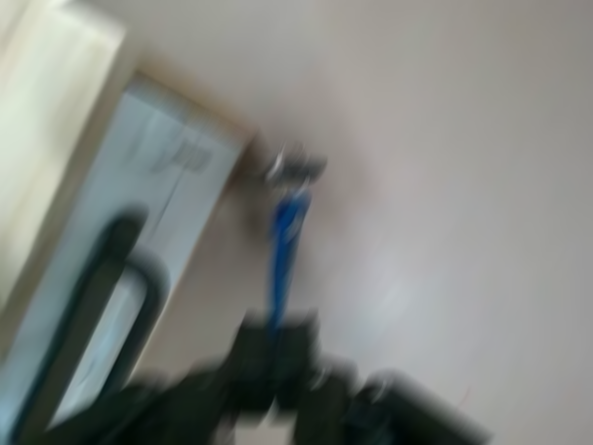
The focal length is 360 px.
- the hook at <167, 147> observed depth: 6 inches
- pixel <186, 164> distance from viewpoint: 8 inches
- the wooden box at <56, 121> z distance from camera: 5 inches
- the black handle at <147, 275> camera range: 7 inches
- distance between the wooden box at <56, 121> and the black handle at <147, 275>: 3 inches
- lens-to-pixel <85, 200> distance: 5 inches
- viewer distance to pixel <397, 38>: 12 inches
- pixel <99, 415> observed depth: 3 inches
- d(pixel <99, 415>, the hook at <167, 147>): 4 inches
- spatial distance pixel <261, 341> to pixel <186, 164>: 5 inches
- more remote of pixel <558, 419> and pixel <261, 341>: pixel <558, 419>
